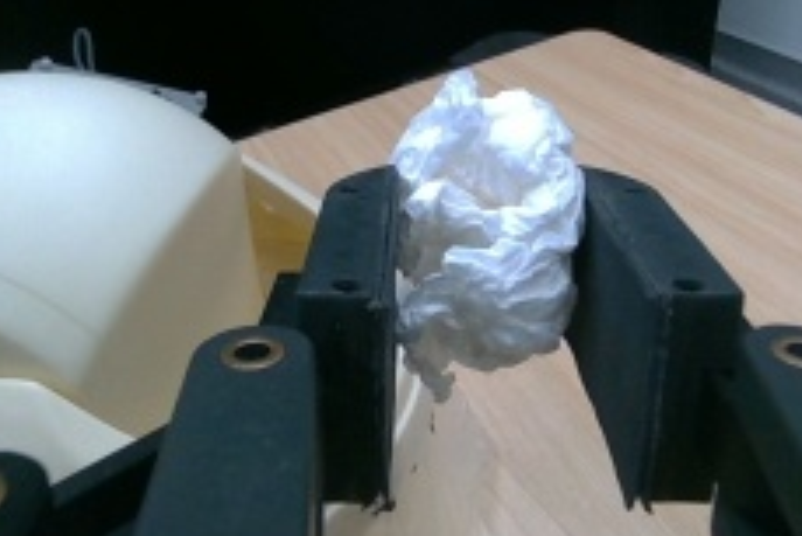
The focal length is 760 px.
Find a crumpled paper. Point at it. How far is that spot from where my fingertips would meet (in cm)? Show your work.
Where the fingertips would meet: at (482, 226), depth ≈ 11.2 cm
Crumpled paper: at (488, 222), depth ≈ 9.5 cm
Forward = object depth - fingertip depth = 9.5 - 11.2 = -1.7 cm
Right of the fingertips ≈ -0.1 cm
Down from the fingertips ≈ -0.1 cm
Distance = √(forward² + right² + down²) = √((-1.7)² + (-0.1)² + (-0.1)²) = 1.7 cm
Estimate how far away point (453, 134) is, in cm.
10.4
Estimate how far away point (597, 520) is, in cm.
30.1
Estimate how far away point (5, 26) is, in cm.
93.2
